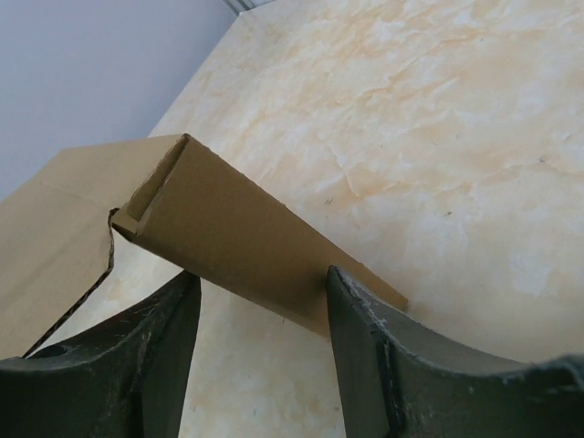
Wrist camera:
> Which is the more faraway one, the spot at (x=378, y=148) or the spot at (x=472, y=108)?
Of the spot at (x=378, y=148) and the spot at (x=472, y=108), the one with the larger depth is the spot at (x=378, y=148).
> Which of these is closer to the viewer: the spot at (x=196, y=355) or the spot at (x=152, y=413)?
Of the spot at (x=196, y=355) and the spot at (x=152, y=413), the shallower in depth is the spot at (x=152, y=413).
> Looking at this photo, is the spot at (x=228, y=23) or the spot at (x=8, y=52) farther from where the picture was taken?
Between the spot at (x=228, y=23) and the spot at (x=8, y=52), the one lying at greater depth is the spot at (x=228, y=23).
